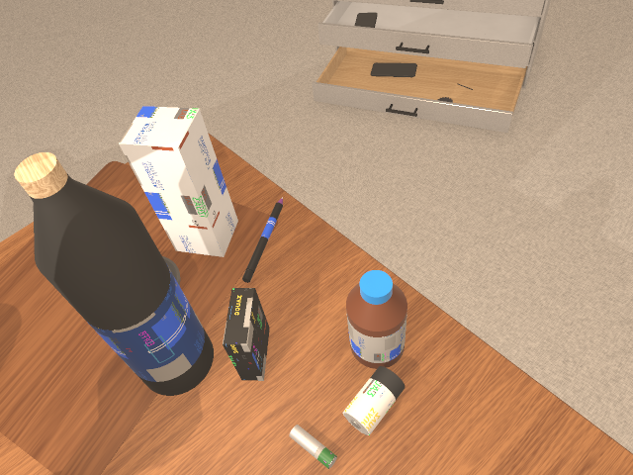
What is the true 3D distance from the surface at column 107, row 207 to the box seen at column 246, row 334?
7.4 inches.
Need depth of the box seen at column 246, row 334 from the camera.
19.3 inches.
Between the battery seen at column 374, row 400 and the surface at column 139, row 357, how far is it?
9.1 inches.
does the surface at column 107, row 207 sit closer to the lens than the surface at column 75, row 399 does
Yes.
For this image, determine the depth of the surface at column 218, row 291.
24.9 inches.
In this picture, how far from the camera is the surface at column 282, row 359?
22.3 inches.
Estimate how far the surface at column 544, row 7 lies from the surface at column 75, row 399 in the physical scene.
63.2 inches.
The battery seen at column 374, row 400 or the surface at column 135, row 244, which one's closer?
The surface at column 135, row 244.
